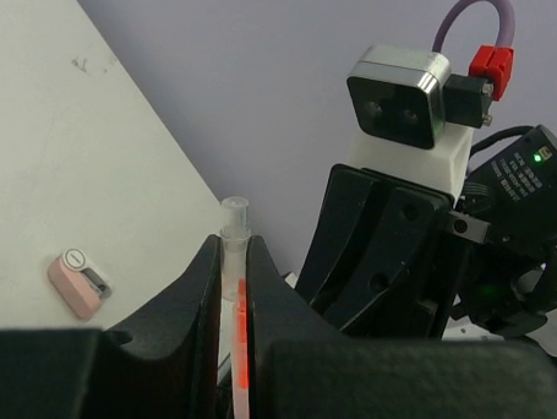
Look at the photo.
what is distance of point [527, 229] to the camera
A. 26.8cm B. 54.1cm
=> A.
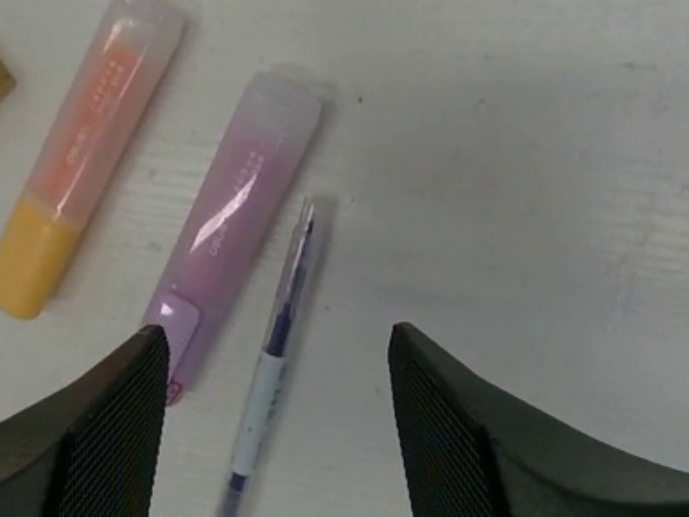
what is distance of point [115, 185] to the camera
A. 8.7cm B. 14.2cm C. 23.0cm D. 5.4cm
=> C.
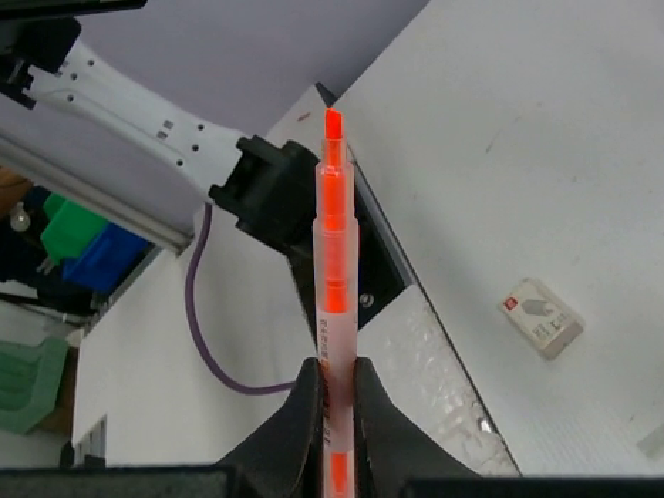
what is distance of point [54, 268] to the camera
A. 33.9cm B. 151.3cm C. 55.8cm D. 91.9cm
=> B.
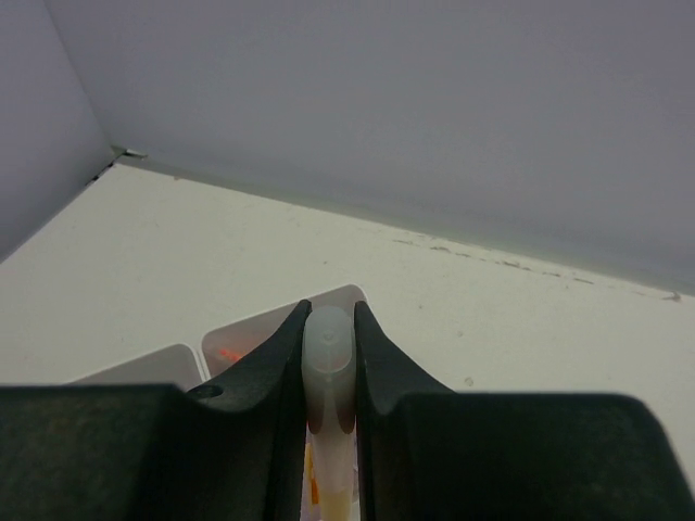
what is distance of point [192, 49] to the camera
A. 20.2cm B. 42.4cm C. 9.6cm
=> B.
